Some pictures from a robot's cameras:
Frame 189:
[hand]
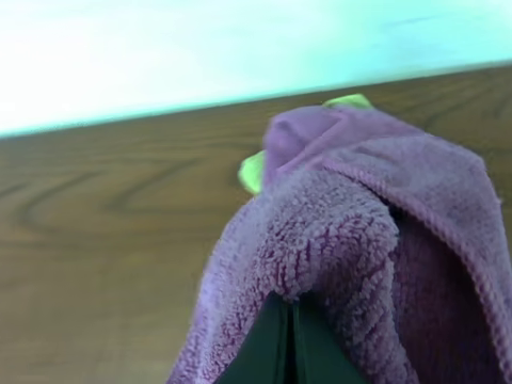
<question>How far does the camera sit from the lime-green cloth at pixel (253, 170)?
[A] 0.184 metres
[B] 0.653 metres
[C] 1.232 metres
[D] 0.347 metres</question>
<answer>D</answer>
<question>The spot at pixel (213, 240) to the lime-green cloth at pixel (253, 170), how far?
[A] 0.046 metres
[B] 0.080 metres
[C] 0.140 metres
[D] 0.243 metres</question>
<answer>B</answer>
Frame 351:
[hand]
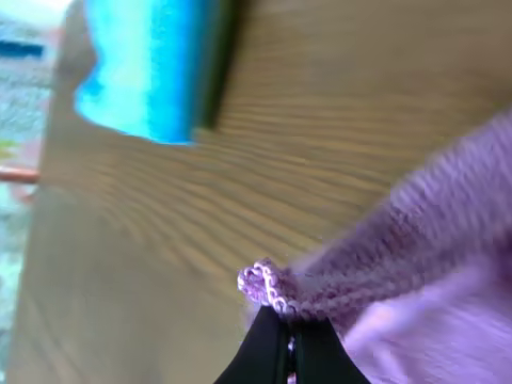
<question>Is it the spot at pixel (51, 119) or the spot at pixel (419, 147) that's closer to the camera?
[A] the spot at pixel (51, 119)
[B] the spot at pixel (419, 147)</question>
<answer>B</answer>
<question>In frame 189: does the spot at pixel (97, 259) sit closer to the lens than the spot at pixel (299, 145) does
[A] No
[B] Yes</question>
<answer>A</answer>
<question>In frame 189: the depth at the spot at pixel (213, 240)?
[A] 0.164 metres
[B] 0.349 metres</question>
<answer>B</answer>
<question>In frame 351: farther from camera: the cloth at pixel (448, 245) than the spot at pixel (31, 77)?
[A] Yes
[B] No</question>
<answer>B</answer>
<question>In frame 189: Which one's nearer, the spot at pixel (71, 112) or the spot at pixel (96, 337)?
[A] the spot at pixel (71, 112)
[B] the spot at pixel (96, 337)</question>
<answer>B</answer>
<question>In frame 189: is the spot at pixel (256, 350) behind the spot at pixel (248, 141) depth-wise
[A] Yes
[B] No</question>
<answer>B</answer>
